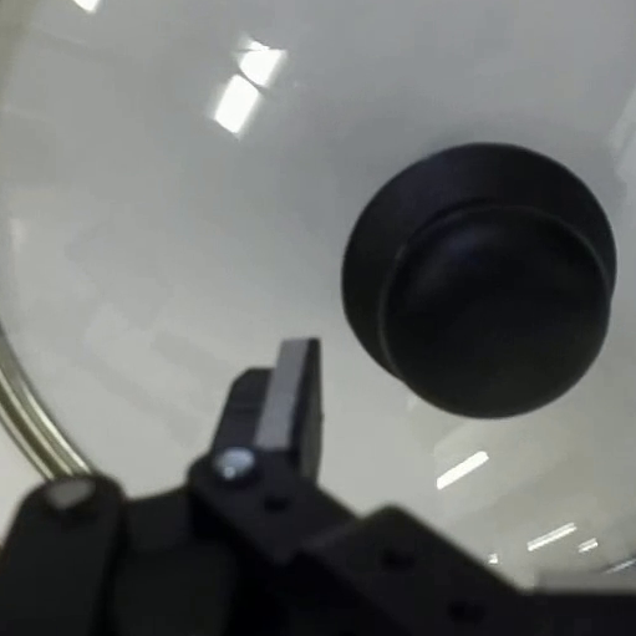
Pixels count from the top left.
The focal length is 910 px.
Input: Which of the image's two halves, left or right, should you print if you want the black knob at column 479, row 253 out of the print?
Output: Left
Input: To centre the black knob in the photo, should the black knob be slid left or right, as seen from the camera?
Output: Left
